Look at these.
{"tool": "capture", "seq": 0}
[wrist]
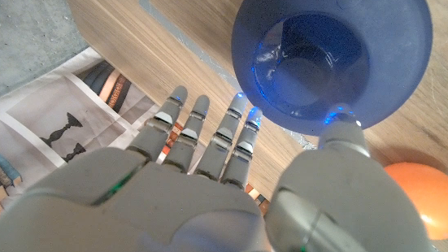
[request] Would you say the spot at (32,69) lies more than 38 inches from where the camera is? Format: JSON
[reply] {"result": false}
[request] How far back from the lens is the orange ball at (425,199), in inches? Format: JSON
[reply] {"result_in": 6.7}
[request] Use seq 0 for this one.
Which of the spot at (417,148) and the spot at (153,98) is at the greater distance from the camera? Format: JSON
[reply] {"result": "spot at (153,98)"}
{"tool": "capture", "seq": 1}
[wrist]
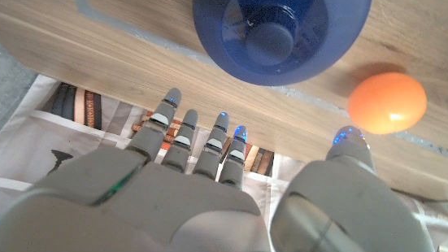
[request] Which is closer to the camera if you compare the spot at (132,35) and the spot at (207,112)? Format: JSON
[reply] {"result": "spot at (132,35)"}
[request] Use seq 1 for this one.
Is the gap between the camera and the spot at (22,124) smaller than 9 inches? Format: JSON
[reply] {"result": false}
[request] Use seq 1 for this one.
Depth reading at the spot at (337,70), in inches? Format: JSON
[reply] {"result_in": 10.0}
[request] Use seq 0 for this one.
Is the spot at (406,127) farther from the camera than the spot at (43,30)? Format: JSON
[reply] {"result": false}
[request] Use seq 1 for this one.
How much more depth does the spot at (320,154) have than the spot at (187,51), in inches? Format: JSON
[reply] {"result_in": 8.7}
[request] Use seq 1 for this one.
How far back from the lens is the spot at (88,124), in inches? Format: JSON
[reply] {"result_in": 18.5}
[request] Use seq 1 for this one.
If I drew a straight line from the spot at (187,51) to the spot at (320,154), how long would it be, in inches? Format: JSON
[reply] {"result_in": 17.0}
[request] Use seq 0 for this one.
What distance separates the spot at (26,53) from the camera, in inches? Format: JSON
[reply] {"result_in": 16.5}
